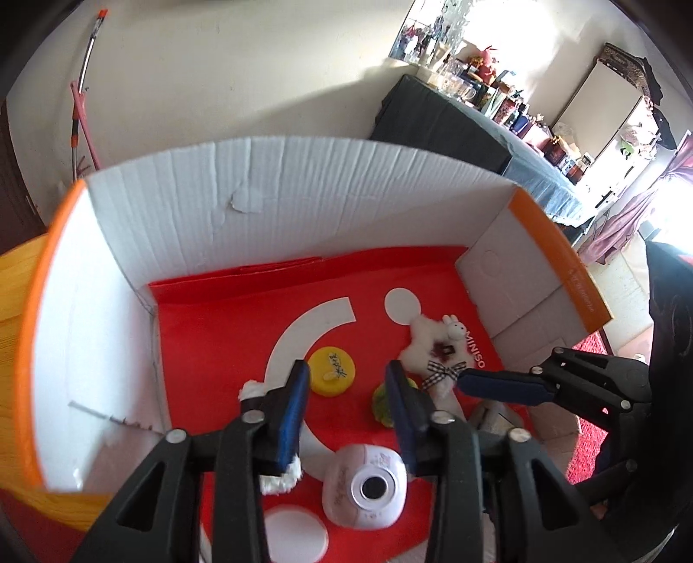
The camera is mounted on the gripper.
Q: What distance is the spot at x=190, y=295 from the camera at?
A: Approximately 15.0 cm.
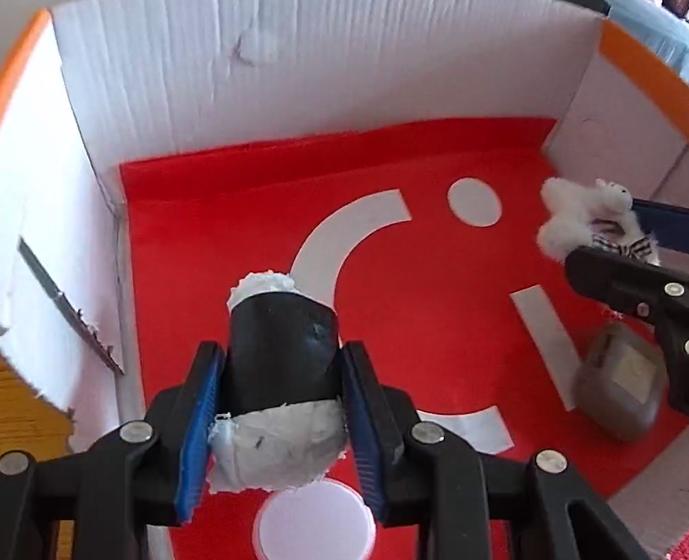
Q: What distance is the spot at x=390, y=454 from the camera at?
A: Approximately 7.6 cm.
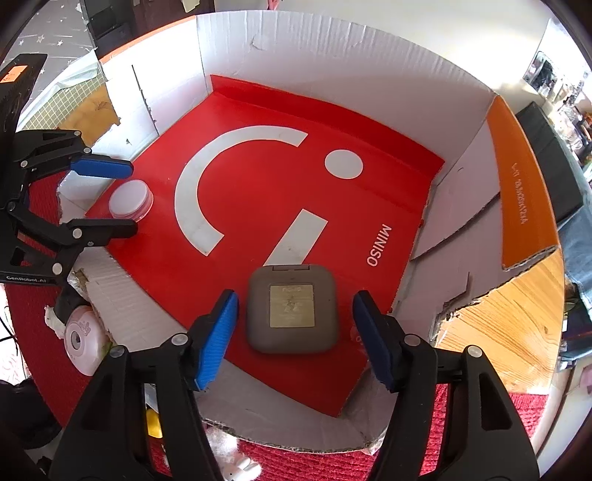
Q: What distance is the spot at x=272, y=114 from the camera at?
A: Approximately 20.3 cm.
